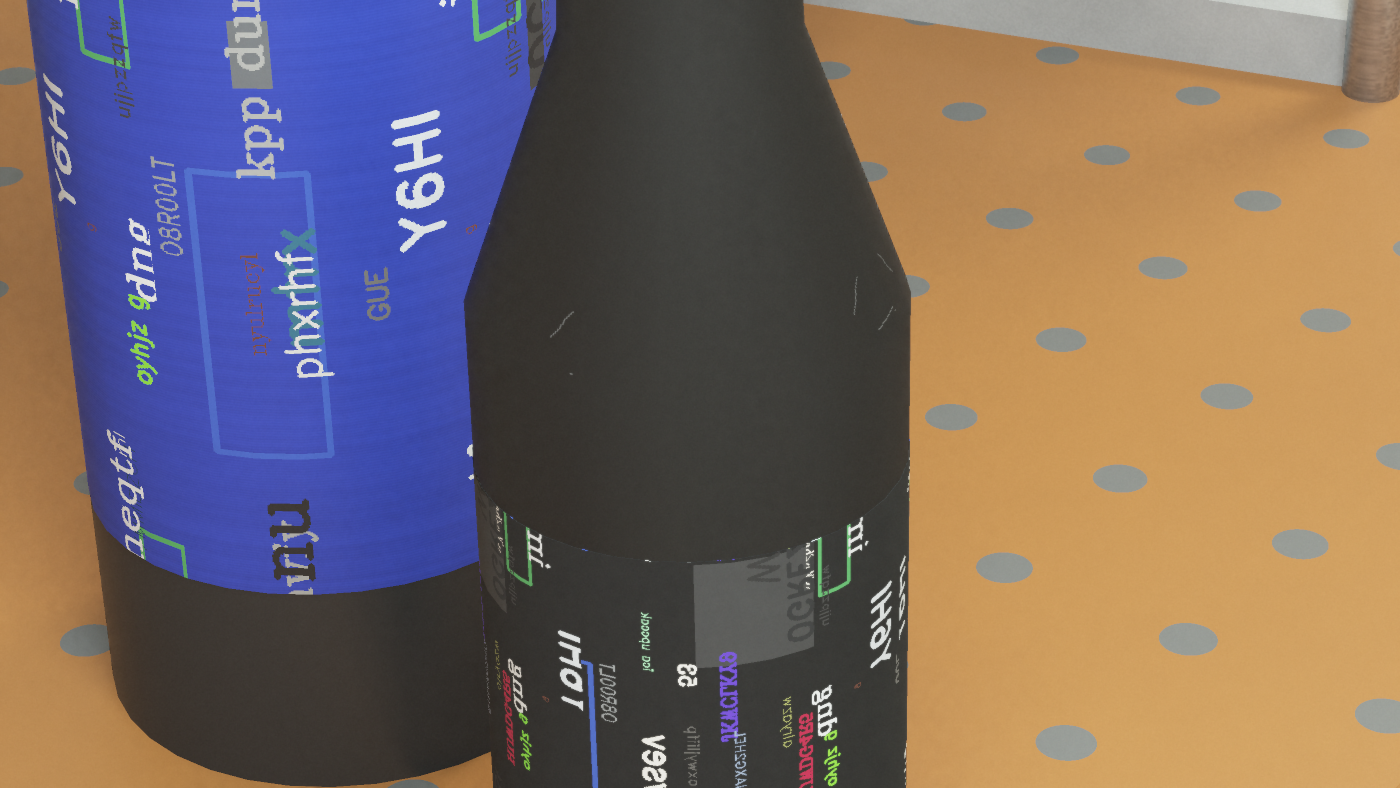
the surface at (646,448) depth from viewpoint (m) ... 0.44
d_depth(the surface at (67,700), the surface at (771,416)) (m) ... 0.19
camera-to-surface at (46,328) distance (m) ... 0.75
closest between the surface at (1003,179) and the surface at (1292,543) ... surface at (1292,543)
the surface at (1085,317) depth (from camera) (m) ... 0.74
3D dist the surface at (1003,179) to the surface at (46,328) (m) ... 0.22
